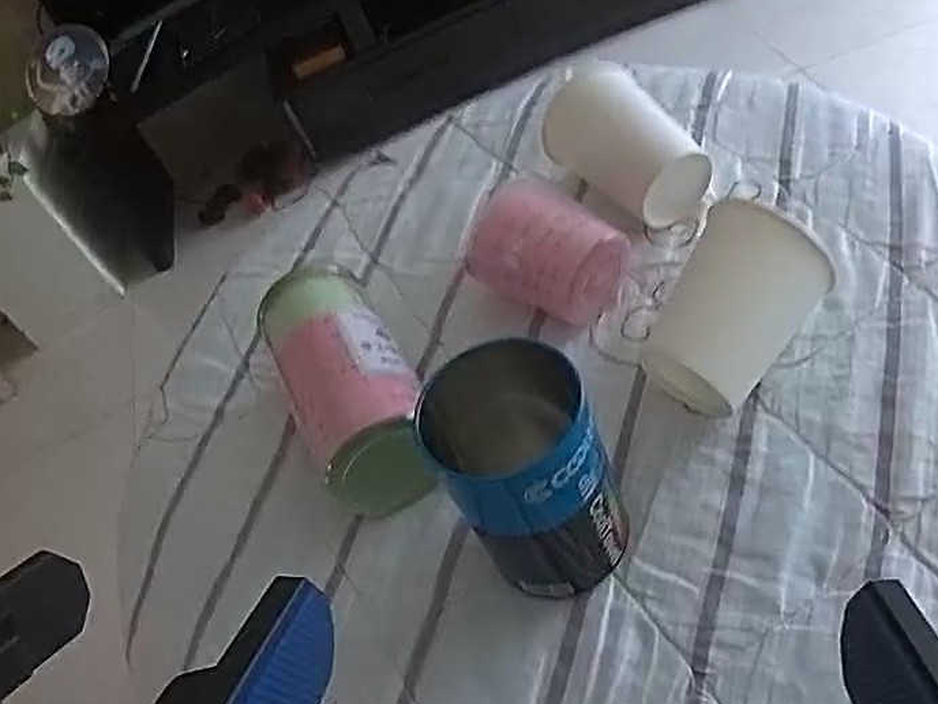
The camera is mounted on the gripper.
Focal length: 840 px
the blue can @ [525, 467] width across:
62 mm
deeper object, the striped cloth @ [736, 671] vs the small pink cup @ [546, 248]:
the small pink cup
